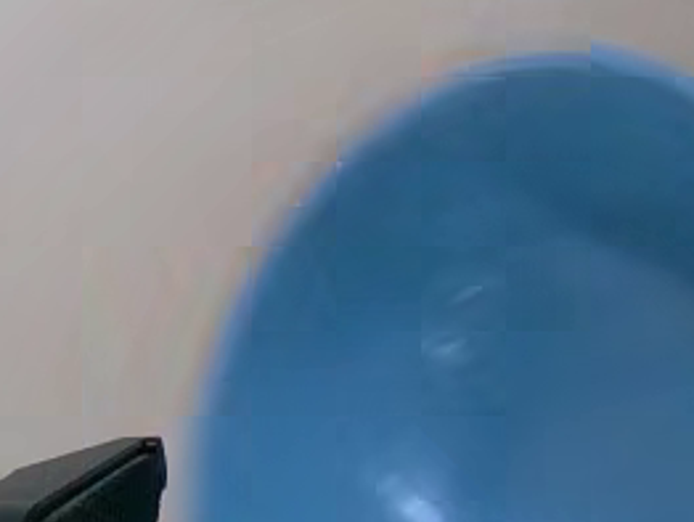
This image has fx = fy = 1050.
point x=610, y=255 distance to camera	0.218 metres
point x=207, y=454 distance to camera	0.225 metres
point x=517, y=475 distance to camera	0.218 metres
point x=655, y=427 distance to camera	0.200 metres
